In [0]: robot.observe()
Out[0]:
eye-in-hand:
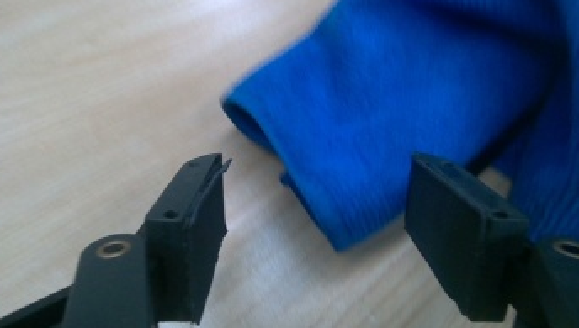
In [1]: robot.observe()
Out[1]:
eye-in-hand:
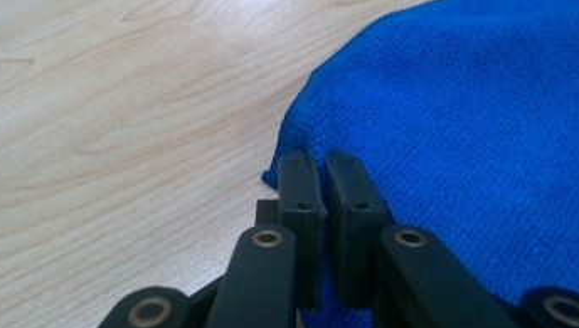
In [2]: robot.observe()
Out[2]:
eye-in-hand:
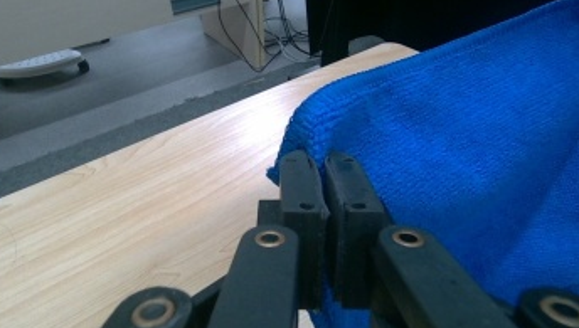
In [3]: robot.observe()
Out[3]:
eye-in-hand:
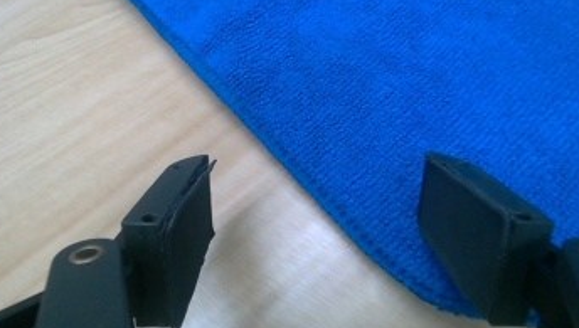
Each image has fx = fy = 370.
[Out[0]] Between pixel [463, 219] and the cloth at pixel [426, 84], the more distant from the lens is the cloth at pixel [426, 84].
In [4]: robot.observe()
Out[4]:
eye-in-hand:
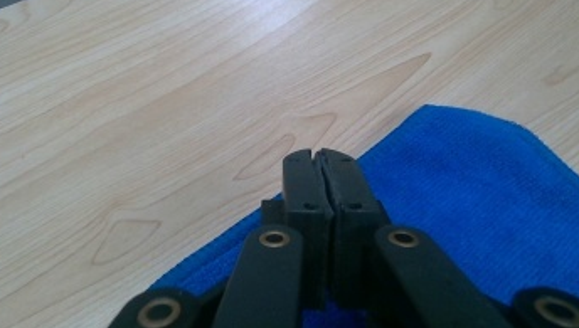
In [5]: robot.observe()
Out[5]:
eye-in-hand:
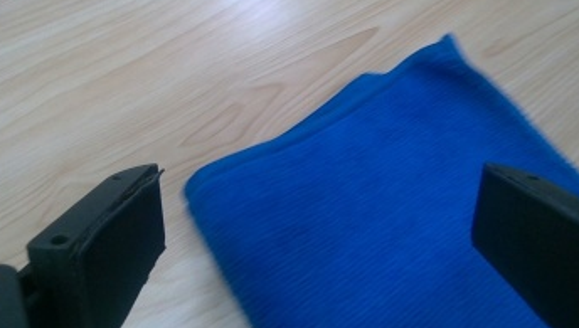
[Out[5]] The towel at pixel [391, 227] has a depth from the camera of one hundred fifty-six millimetres.
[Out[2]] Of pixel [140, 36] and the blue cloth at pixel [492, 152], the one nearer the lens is the blue cloth at pixel [492, 152].
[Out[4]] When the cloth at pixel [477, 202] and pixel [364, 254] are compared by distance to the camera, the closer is pixel [364, 254].
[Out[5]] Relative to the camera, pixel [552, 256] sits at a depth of seventy millimetres.
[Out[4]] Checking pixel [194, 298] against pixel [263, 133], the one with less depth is pixel [194, 298].
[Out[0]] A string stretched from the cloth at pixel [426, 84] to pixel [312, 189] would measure sixty-three millimetres.
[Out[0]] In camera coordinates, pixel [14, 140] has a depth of one hundred forty-two millimetres.
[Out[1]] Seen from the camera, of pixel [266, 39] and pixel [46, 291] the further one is pixel [266, 39].
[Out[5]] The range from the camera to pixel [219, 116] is one hundred eighty-two millimetres.
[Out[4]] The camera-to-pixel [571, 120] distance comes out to one hundred ninety millimetres.
